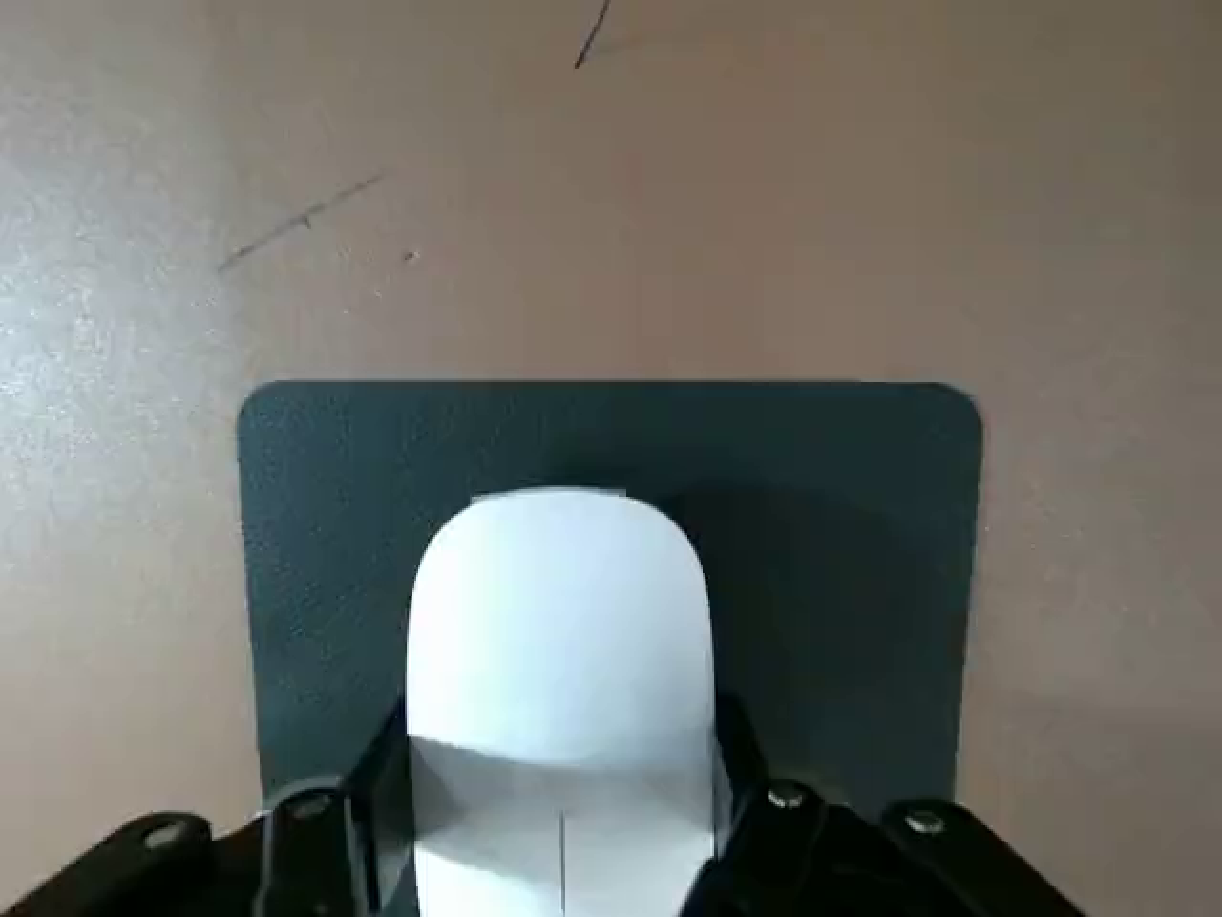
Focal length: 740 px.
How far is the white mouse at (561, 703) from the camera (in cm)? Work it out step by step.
True size ≈ 5.7 cm
Edge pixels: (405, 703), (713, 703)
Size in pixels = 713 − 405 = 308 px
Depth = focal length × true size / size in pixels = 740 × 5.7 / 308 = 13.7 cm
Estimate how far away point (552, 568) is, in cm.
13.5
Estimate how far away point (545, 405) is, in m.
0.160
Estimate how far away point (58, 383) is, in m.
0.164
